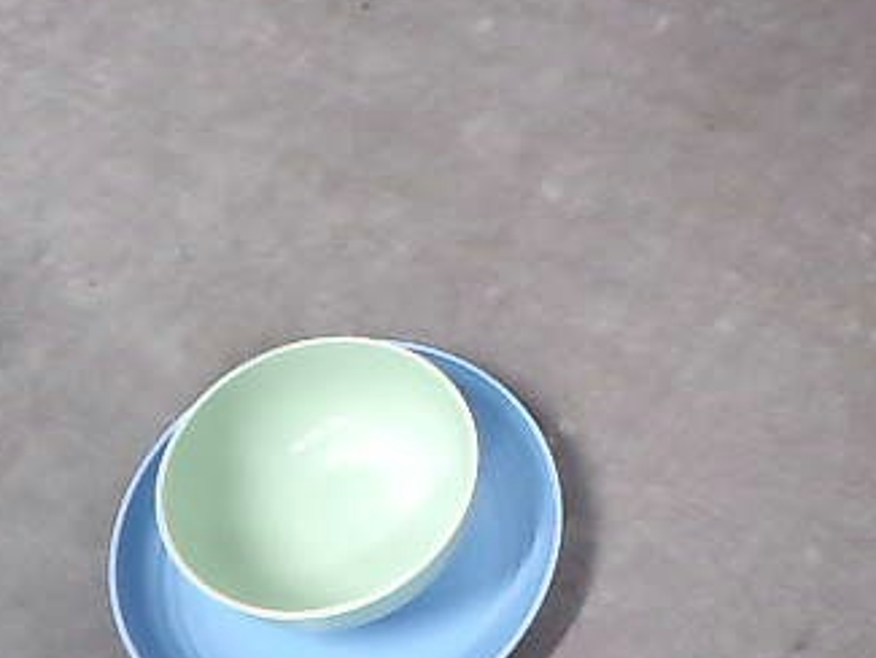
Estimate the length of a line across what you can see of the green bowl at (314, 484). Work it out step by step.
Real size ~ 13.3 cm
Opposite edges: (157, 481), (475, 481)
Size in pixels = 475 - 157 = 318 px
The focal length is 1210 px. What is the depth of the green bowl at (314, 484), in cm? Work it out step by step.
Distance = focal length * real size / size in pixels = 1210 * 13.3 / 318 = 50.6 cm
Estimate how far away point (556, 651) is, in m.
0.501
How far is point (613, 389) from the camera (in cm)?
56.0
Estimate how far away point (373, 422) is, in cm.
53.6
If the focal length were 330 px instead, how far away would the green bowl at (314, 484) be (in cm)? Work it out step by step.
Distance = focal length * real size / size in pixels = 330 * 13.3 / 318 = 13.8 cm
